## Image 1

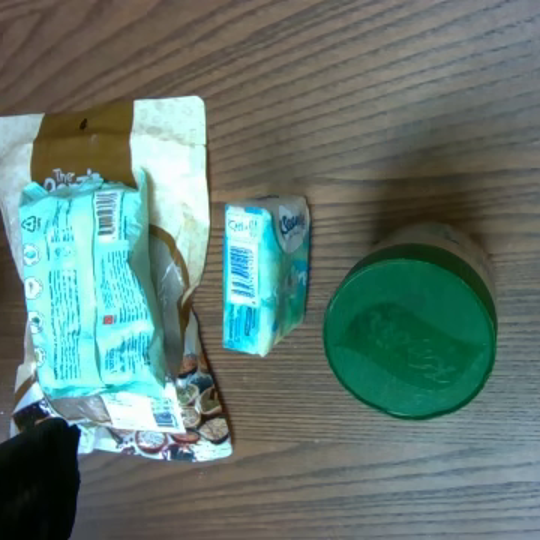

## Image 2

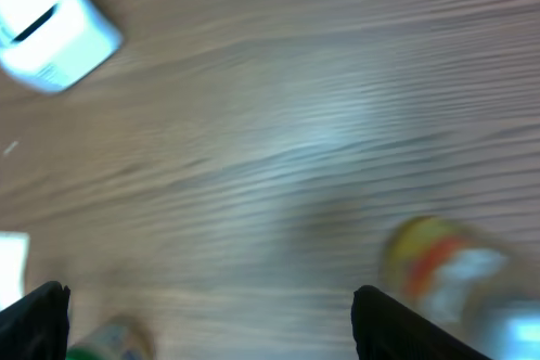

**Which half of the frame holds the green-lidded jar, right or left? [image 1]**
Right

